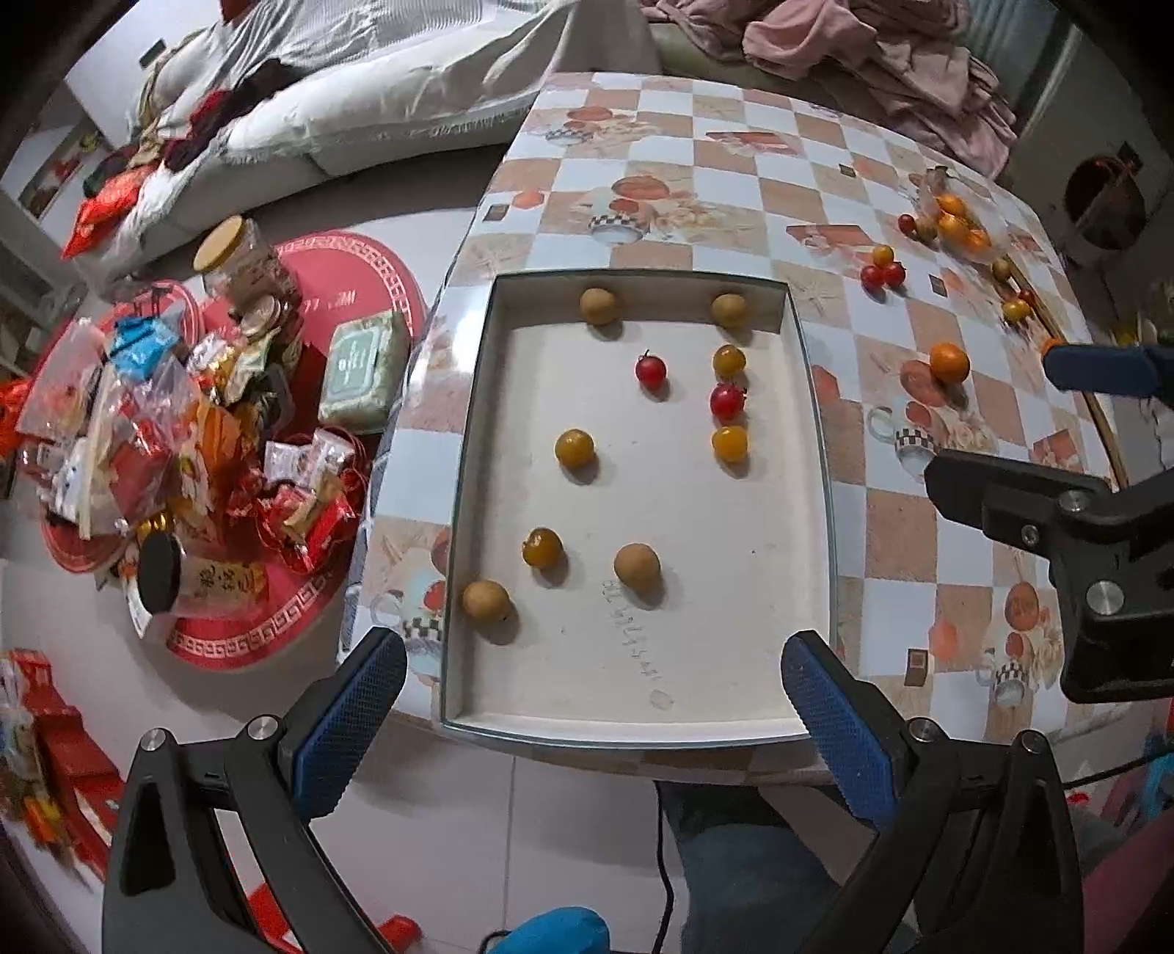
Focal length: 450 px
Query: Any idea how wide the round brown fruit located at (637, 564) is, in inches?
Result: Approximately 0.9 inches.
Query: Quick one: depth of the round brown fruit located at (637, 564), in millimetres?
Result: Approximately 234 millimetres.
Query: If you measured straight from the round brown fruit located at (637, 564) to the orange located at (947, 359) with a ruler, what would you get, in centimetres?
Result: Approximately 29.2 centimetres.
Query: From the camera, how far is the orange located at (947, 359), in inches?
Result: Approximately 10.2 inches.
